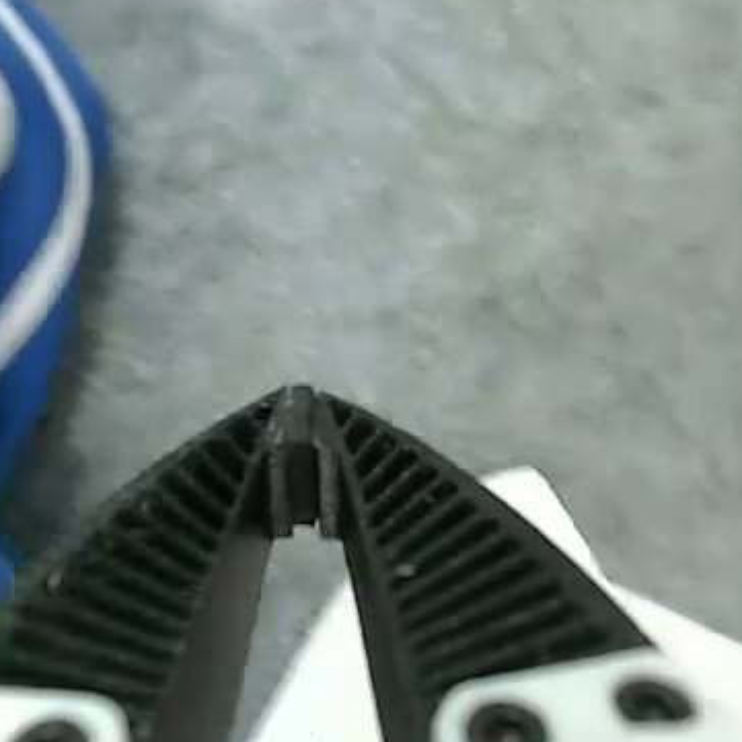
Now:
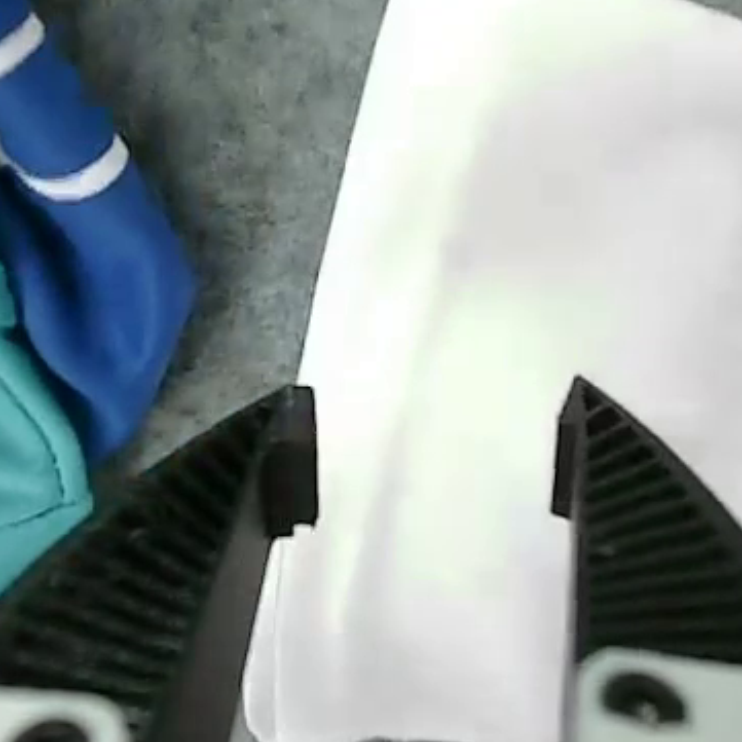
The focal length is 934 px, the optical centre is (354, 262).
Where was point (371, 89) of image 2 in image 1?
[341, 602]
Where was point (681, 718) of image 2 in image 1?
on the gripper
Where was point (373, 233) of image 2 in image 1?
[309, 734]
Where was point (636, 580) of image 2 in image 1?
on the gripper
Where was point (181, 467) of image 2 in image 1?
on the gripper
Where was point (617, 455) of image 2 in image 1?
on the gripper
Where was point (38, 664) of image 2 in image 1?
on the gripper
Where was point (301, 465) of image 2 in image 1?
on the gripper
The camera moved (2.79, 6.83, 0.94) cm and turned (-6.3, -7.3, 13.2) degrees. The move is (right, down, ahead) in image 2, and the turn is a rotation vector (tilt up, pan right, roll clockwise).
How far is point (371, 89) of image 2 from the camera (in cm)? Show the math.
Match in image 1: (341, 602)
Lens distortion: small
Corrected for the turn = (341, 602) rotated by (6.3, 7.3, -13.2) degrees = (523, 474)
Parallax in y = 474 − 89 = 385 px
Pixels from centre = 474 − 262 = 212 px
Depth = (focal length × move down − pixels from centre × move ahead) ÷ parallax = (934 × 6.83 − 212 × 0.94) ÷ 385 = (6379.22 − 199.28) ÷ 385 = 6179.94 ÷ 385 = 16.1 cm
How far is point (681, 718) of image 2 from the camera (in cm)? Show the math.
Match in image 1: it moves with the camera, so can't triangulate
Depth ≈ 7.4 cm
